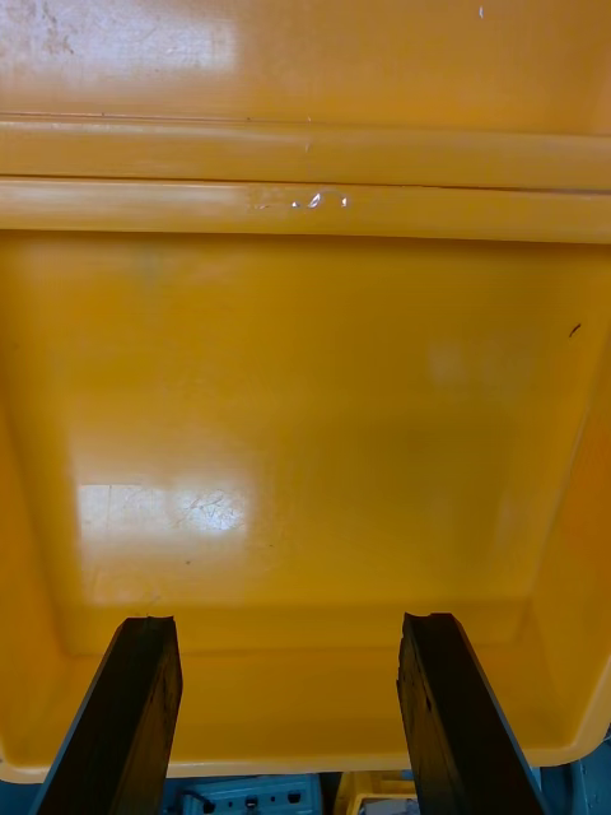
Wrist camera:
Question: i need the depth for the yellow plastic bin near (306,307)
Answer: Its depth is about 23.2 centimeters.

